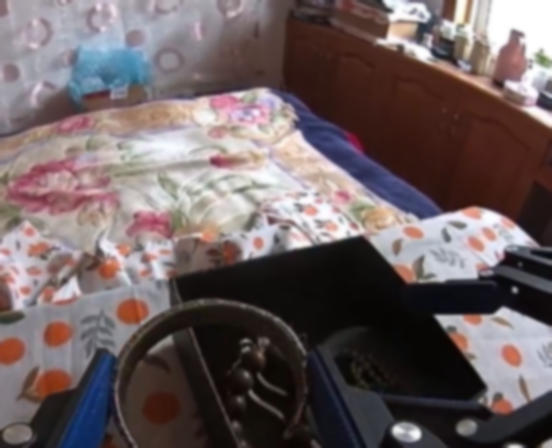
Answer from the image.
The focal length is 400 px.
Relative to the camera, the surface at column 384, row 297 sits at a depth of 23.7 centimetres.
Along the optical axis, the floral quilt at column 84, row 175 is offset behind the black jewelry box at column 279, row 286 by 67.6 centimetres.
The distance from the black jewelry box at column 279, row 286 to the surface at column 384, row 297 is 6.6 centimetres.
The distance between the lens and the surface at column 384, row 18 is 149.3 centimetres.
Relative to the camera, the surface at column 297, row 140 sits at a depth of 119.7 centimetres.
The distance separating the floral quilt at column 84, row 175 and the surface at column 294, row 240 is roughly 56.6 centimetres.
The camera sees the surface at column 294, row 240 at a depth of 70.2 centimetres.
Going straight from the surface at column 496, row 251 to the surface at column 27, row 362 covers 41.9 centimetres.
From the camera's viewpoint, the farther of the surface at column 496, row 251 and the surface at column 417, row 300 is the surface at column 496, row 251.
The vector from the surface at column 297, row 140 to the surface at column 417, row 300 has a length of 103.8 centimetres.
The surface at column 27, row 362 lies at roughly 20.1 centimetres from the camera.
